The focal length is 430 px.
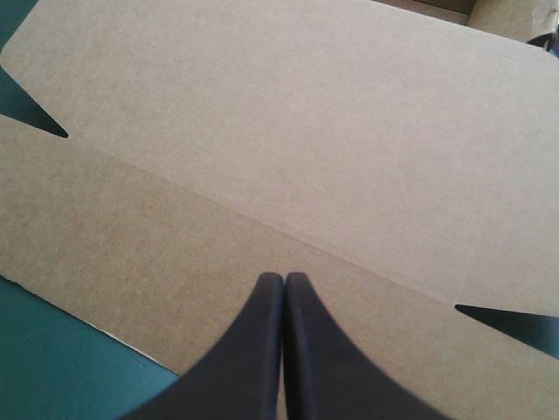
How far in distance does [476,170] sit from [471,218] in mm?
35

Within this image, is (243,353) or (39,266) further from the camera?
(39,266)

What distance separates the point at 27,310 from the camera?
0.862 feet

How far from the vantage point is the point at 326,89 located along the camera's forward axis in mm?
326

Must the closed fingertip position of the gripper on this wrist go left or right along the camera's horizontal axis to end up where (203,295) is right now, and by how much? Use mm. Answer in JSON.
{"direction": "left", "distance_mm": 48}

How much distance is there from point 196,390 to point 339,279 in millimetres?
214

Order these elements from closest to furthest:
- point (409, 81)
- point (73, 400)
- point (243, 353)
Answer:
point (243, 353)
point (73, 400)
point (409, 81)

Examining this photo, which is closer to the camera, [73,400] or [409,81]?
[73,400]

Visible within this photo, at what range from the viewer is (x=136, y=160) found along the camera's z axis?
32.3 centimetres

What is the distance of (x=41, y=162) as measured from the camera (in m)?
0.322

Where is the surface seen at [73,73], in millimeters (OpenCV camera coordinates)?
(-163, -92, 347)

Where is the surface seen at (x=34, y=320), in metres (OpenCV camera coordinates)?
(-0.145, 0.078, 0.260)

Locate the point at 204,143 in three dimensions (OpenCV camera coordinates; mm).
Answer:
(-55, -34, 322)

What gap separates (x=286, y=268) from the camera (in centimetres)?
27.7

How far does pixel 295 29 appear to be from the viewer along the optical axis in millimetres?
343

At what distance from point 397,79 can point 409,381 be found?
20.6 centimetres

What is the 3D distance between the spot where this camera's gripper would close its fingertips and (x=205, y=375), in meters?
0.053

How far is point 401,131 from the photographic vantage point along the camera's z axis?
1.015 ft

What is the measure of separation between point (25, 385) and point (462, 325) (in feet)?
0.815

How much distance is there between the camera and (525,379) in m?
0.240

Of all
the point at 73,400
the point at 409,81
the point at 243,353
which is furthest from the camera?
the point at 409,81

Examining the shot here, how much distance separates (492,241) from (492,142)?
0.070 meters

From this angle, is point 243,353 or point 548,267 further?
point 548,267

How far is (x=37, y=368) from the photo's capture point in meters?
0.244

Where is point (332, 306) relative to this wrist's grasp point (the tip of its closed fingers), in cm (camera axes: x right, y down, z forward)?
(3.1, 3.8, 13.9)

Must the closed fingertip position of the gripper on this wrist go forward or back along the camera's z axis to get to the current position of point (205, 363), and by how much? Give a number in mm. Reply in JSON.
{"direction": "back", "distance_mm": 47}

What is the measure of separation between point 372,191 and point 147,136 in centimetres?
17.4
